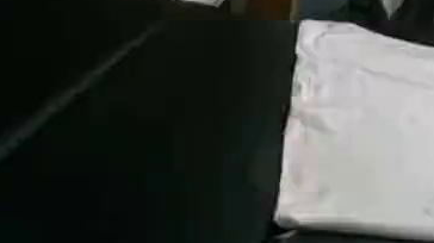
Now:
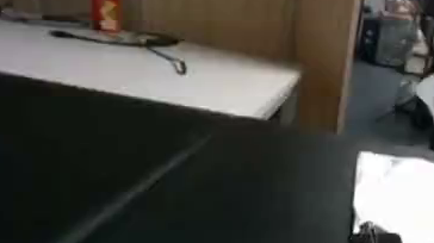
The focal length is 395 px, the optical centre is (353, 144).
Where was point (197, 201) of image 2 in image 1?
[162, 80]
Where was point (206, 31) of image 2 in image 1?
out of view
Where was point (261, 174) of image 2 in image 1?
[219, 57]
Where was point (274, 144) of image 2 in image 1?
[229, 31]
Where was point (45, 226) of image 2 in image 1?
[23, 99]
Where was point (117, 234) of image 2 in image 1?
[93, 105]
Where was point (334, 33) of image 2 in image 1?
out of view
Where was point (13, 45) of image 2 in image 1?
out of view
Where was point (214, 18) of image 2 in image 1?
out of view
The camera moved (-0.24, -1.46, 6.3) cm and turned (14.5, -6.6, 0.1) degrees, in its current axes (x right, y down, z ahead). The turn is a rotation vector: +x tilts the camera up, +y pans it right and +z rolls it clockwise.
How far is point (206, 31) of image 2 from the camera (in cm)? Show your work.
Same point in image 1: out of view, so can't triangulate
Depth by eye ≈ 136.2 cm
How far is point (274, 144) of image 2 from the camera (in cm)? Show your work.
Same point in image 1: (229, 31)
Lens distortion: small
With the camera's turn undone = (229, 31) rotated by (-14.5, 6.6, -0.1) degrees = (281, 136)
Disparity in y = 136 - 144 = -8 px, too small to triangulate
Depth by eye ≈ 55.6 cm
